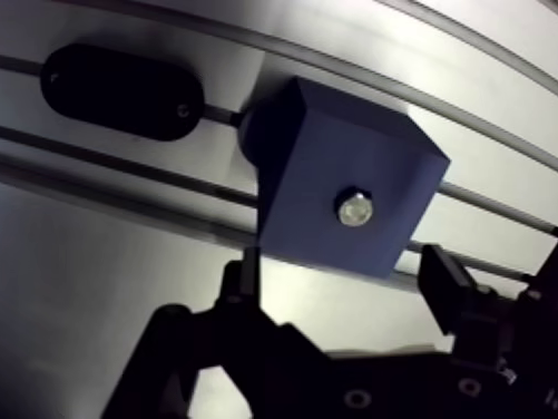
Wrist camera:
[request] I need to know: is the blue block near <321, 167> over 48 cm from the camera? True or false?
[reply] false
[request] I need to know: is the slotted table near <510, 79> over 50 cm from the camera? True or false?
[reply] false
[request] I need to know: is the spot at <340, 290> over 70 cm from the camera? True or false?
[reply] false
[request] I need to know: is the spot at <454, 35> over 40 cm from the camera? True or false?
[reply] false
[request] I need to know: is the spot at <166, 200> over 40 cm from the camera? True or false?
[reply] false
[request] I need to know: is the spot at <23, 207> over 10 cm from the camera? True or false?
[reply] true
